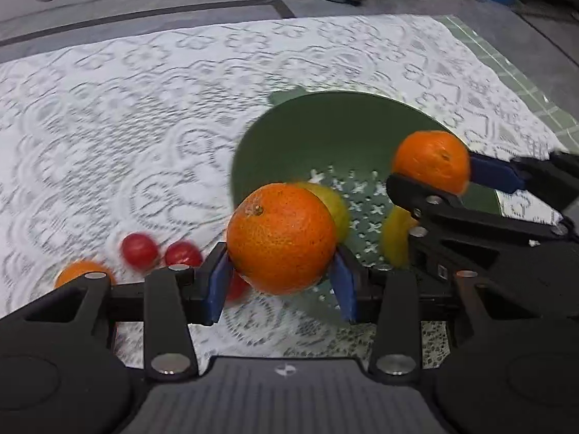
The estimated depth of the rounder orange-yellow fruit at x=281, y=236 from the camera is 13 centimetres.
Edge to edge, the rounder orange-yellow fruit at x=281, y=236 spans 4 centimetres.
